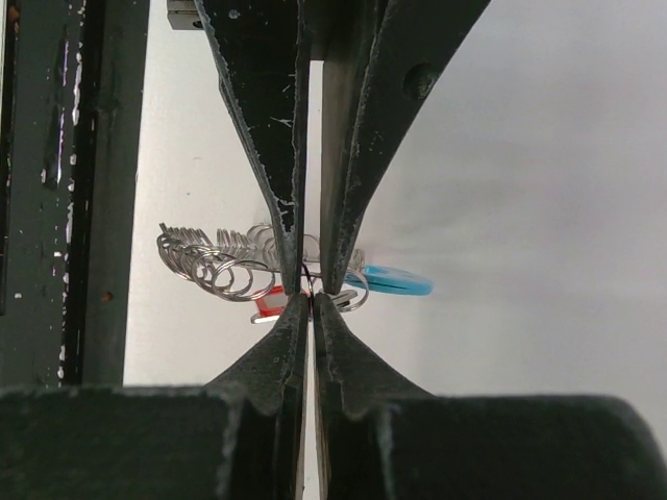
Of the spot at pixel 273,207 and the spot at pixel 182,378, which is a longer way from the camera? The spot at pixel 182,378.
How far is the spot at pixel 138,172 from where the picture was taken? Approx. 30.3 centimeters.
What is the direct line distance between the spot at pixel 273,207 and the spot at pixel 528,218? Approx. 28.2 centimeters.
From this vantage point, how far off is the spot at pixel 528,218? Approx. 35.0 centimeters.
